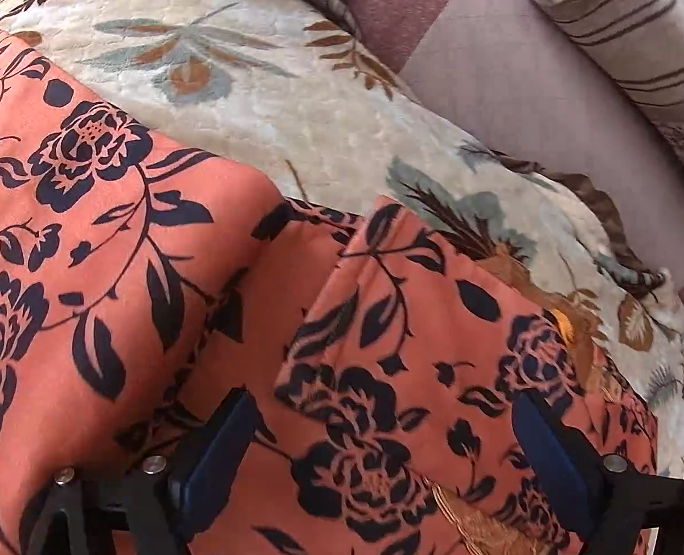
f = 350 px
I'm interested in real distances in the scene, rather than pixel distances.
- distance between the spot at (616, 190) and the spot at (458, 130): 253 millimetres
- depth at the spot at (194, 405): 109 millimetres
- depth to the spot at (340, 388): 135 millimetres
- distance the spot at (224, 103) to the spot at (138, 58): 84 millimetres
- the spot at (458, 130) range from camera: 322 millimetres
- the spot at (138, 58) z-depth: 178 millimetres
- more distant of the spot at (466, 17) / the spot at (224, 103): the spot at (466, 17)
- the spot at (616, 190) distance to camera: 354 millimetres
